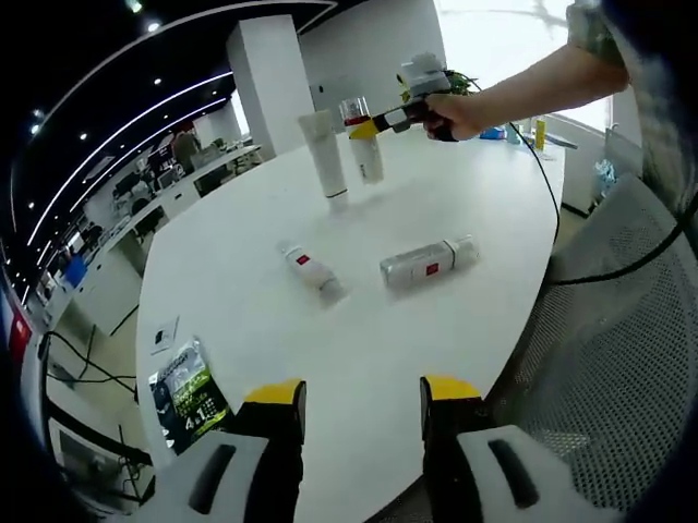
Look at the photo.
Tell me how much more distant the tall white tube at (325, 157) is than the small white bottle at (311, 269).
7.7 centimetres
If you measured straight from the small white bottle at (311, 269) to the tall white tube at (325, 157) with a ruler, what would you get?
20.2 centimetres
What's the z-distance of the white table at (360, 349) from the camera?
21.0 centimetres
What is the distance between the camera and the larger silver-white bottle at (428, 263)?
24.3 centimetres
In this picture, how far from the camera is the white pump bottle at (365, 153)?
35.1 centimetres
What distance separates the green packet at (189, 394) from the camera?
18.6 centimetres
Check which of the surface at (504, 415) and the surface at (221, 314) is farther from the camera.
the surface at (221, 314)
